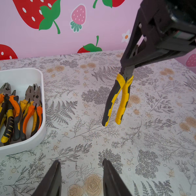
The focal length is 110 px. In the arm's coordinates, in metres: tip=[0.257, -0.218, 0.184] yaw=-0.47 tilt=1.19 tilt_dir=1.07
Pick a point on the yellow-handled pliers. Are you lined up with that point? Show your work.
Yellow-handled pliers: at (123, 98)
Where the gripper would land, going straight down: (79, 187)
Error right in the picture: about 0.080 m
Error up in the picture: about 0.120 m
Picture right, in the arm's axes = (cos(yaw), sin(yaw)) = (cos(-0.47), sin(-0.47)) = (0.892, -0.453)
Picture up, in the arm's axes = (-sin(yaw), cos(yaw)) = (0.453, 0.892)
Move = error right * picture right + error up * picture up = 0.080 * (0.892, -0.453) + 0.120 * (0.453, 0.892) = (0.126, 0.071) m
Target = tip + move = (0.257, -0.218) + (0.126, 0.071) = (0.383, -0.147) m
Distance to move = sqrt(0.126^2 + 0.071^2) = 0.145 m
Lined up (within 0.02 m)? 0.145 >= 0.02, so no
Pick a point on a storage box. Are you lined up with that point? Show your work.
Storage box: at (4, 150)
Where the gripper would land, going straight down: (79, 187)
Error right in the picture: about -0.150 m
Error up in the picture: about 0.050 m
Picture right, in the arm's axes = (cos(yaw), sin(yaw)) = (cos(-0.47), sin(-0.47)) = (0.892, -0.453)
Picture up, in the arm's axes = (-sin(yaw), cos(yaw)) = (0.453, 0.892)
Move = error right * picture right + error up * picture up = -0.150 * (0.892, -0.453) + 0.050 * (0.453, 0.892) = (-0.111, 0.113) m
Target = tip + move = (0.257, -0.218) + (-0.111, 0.113) = (0.146, -0.105) m
Distance to move = sqrt((-0.111)^2 + 0.113^2) = 0.158 m
Lined up (within 0.02 m)? 0.158 >= 0.02, so no
